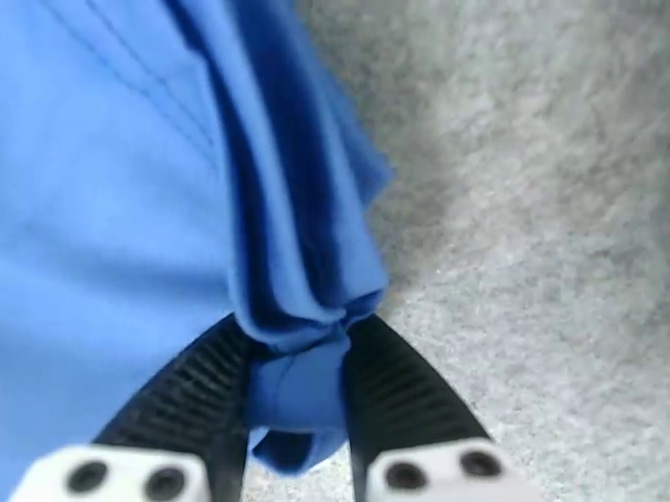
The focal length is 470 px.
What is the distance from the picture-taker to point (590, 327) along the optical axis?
11.7cm

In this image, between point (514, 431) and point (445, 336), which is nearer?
point (445, 336)

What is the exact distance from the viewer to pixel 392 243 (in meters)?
0.10

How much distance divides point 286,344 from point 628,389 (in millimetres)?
97

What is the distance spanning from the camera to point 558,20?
0.249 feet

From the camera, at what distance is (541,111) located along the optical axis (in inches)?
3.33

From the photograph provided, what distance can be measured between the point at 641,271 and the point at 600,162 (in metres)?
0.03

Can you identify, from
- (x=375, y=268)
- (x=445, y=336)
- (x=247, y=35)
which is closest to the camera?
(x=247, y=35)

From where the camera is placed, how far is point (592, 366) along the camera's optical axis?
0.12 meters

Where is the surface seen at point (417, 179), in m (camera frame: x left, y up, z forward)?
(-0.017, 0.013, 0.092)

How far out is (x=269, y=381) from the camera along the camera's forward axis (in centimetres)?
10.4

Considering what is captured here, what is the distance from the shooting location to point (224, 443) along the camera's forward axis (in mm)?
83

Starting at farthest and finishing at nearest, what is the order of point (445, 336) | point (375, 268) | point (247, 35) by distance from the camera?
point (445, 336) → point (375, 268) → point (247, 35)

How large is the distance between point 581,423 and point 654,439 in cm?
2.9

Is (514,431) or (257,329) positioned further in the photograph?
(514,431)

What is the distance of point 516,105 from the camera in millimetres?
84

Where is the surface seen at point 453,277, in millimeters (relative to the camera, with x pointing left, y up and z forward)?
(-28, -7, 107)

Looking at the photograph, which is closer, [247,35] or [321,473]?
[247,35]

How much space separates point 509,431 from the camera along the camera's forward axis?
0.466ft

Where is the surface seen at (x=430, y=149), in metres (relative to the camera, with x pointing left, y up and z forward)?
(-0.019, 0.018, 0.088)

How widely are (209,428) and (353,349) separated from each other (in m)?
0.04

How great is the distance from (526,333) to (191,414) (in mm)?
80

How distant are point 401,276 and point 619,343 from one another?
0.200 ft
